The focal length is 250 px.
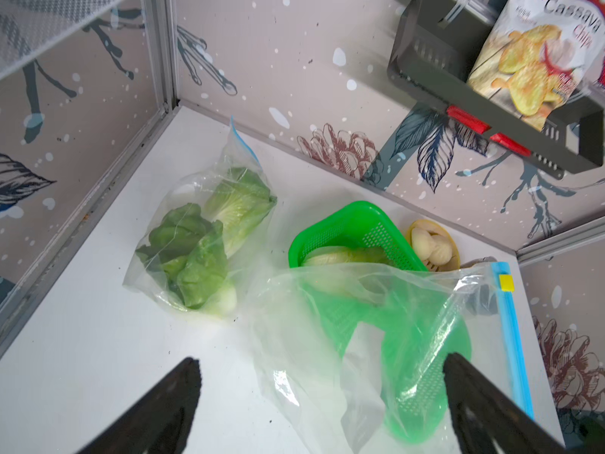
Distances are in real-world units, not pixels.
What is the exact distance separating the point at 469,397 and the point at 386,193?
0.75 meters

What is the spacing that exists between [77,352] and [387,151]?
2.375 ft

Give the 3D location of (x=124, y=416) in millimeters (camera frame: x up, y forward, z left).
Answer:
(-47, 72, 47)

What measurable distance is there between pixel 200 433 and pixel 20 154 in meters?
0.44

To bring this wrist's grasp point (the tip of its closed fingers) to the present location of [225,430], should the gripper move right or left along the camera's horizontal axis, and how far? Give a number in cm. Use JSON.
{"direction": "left", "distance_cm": 12.2}

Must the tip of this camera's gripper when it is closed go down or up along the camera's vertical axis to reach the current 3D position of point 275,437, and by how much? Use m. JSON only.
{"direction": "down", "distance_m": 0.266}

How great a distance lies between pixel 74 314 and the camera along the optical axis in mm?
406

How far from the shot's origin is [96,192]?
0.52 meters

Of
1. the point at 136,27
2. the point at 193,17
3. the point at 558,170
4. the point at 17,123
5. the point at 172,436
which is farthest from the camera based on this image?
the point at 193,17

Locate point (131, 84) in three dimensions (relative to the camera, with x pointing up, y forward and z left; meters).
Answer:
(0.269, 0.531, 0.342)

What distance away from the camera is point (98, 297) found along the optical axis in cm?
42.3

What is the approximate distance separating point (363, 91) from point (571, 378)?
91.8 centimetres

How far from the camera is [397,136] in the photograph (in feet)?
2.11

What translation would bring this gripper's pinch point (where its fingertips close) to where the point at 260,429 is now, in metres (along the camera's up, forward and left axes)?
(-0.251, 0.319, 0.071)

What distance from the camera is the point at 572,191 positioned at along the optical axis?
2.171 feet

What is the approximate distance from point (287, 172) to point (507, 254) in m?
0.79

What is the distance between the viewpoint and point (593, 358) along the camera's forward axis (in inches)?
24.79

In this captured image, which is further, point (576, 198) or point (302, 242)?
point (576, 198)

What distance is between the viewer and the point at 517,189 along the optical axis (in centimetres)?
69.8

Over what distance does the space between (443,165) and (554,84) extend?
0.33 metres

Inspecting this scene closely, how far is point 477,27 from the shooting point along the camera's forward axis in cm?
37.5

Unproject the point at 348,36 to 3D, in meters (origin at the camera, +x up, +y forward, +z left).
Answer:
(0.353, 0.491, -0.094)

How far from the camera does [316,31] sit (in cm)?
49.6

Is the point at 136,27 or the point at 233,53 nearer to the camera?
the point at 136,27

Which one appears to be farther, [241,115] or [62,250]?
[241,115]

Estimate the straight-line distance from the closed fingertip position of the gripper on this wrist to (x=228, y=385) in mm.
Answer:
402

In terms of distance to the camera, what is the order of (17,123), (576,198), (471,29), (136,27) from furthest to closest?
(576,198) → (136,27) → (471,29) → (17,123)
